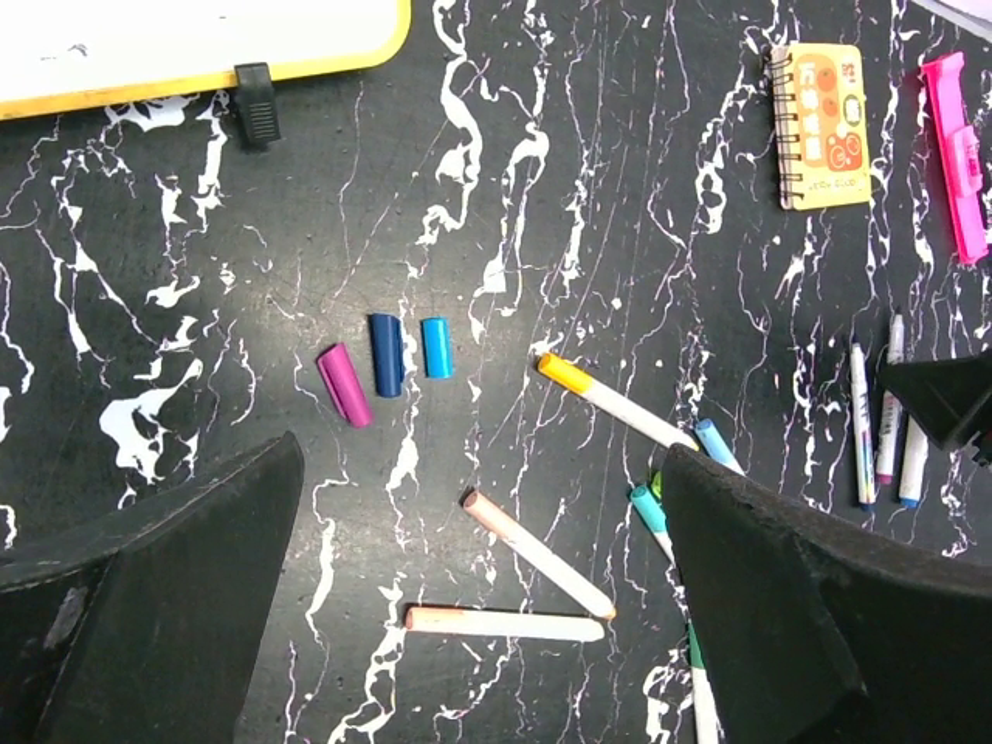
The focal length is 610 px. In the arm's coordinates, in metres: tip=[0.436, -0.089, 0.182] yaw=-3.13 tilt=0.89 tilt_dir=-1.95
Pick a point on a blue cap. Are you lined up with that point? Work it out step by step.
Blue cap: at (439, 355)
Going straight down, the gripper lands at: (346, 394)
Offset right in the image ≈ 0.047 m
Offset up in the image ≈ 0.017 m
Image right, in the arm's axes = (cos(yaw), sin(yaw)) = (cos(-3.13), sin(-3.13)) = (-1.000, -0.012)
Image up, in the arm's axes = (-sin(yaw), cos(yaw)) = (0.012, -1.000)
Move = offset right * image right + offset up * image up = 0.047 * (-1.000, -0.012) + 0.017 * (0.012, -1.000) = (-0.047, -0.018) m
Goal = tip + move = (0.436, -0.089) + (-0.047, -0.018) = (0.389, -0.107) m
Length of the move = sqrt((-0.047)^2 + (-0.018)^2) = 0.050 m
Lined up (within 0.02 m)? 0.050 >= 0.02, so no
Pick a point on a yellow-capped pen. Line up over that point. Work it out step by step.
Yellow-capped pen: at (552, 365)
Going straight down, the gripper lands at: (346, 394)
Offset right in the image ≈ 0.113 m
Offset up in the image ≈ 0.012 m
Image right, in the arm's axes = (cos(yaw), sin(yaw)) = (cos(-3.13), sin(-3.13)) = (-1.000, -0.012)
Image up, in the arm's axes = (-sin(yaw), cos(yaw)) = (0.012, -1.000)
Move = offset right * image right + offset up * image up = 0.113 * (-1.000, -0.012) + 0.012 * (0.012, -1.000) = (-0.113, -0.013) m
Goal = tip + move = (0.436, -0.089) + (-0.113, -0.013) = (0.323, -0.102) m
Length of the move = sqrt((-0.113)^2 + (-0.013)^2) = 0.114 m
Lined up before the move (within 0.02 m)? 0.114 >= 0.02, so no
